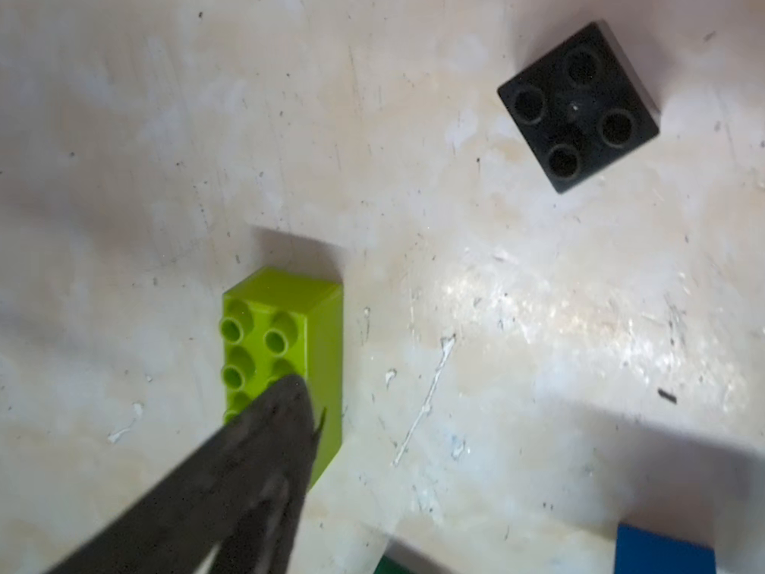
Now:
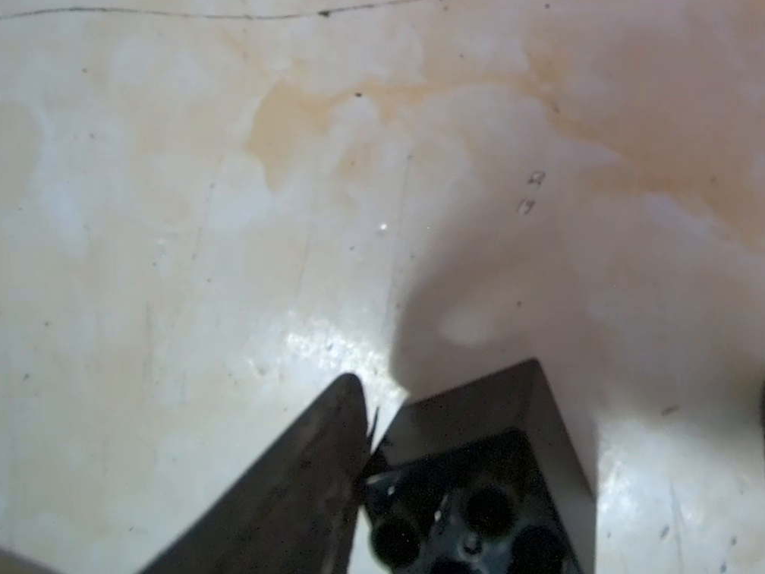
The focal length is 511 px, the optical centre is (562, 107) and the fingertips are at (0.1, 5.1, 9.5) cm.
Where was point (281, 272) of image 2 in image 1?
[431, 0]
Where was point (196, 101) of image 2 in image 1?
out of view
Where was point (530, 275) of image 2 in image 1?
out of view
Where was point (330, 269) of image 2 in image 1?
out of view
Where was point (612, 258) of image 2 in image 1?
out of view
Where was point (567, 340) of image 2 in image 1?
[628, 1]
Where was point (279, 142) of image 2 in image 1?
out of view
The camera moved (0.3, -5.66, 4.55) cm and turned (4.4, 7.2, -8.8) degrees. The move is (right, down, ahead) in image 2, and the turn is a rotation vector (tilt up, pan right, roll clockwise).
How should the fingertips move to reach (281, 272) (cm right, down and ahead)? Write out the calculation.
Match in image 1: (431, 0)
Lens distortion: small, but non-square pixels can throw off triangulation
Depth ≈ 10.5 cm
Right of the camera ≈ -5.8 cm
Down from the camera ≈ 3.2 cm
From the fingertips = (right, down, depth) − fingertips = (-5.8, 3.2, 10.5) − (0.1, 5.1, 9.5) = (-5.9, -1.9, 1.0) cm
Between the fingers? no
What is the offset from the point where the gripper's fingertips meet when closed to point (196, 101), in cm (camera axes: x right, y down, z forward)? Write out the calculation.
Match in image 1: out of view, so can't triangulate
Depth ≈ 10.3 cm
Right of the camera = (x − centre x) × depth / focal length = (196 − 562) × 10.3 / 511 = -7.4 cm
Down from the camera = (y − centre y) × depth / focal length = (101 − 107) × 10.3 / 511 = -0.1 cm
From the fingertips = (right, down, depth) − fingertips = (-7.4, -0.1, 10.3) − (0.1, 5.1, 9.5) = (-7.5, -5.2, 0.8) cm
Between the fingers? no
